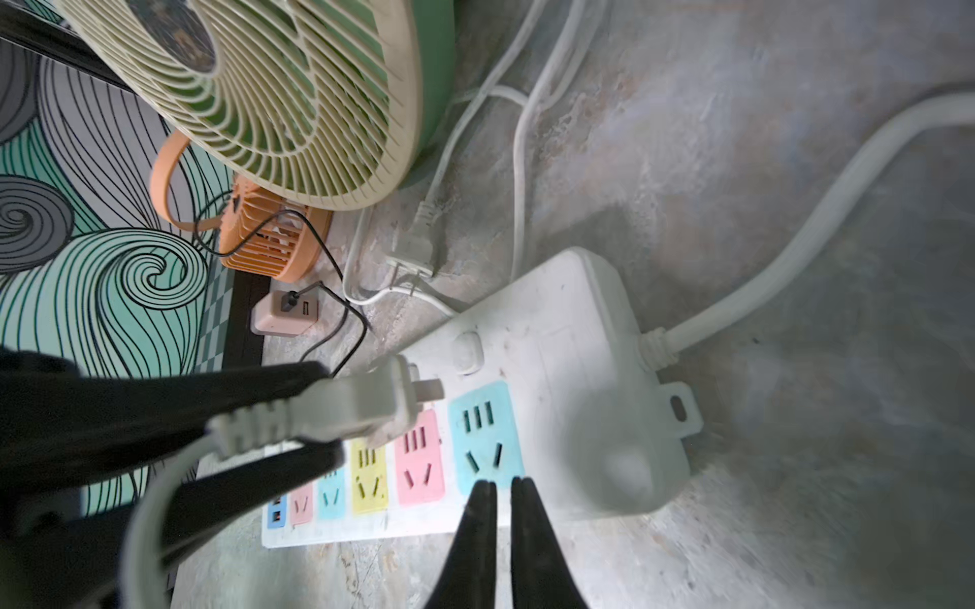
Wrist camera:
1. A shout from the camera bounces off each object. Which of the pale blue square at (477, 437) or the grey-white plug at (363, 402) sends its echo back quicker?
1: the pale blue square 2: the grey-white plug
2
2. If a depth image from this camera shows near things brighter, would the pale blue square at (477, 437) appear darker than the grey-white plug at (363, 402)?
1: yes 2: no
1
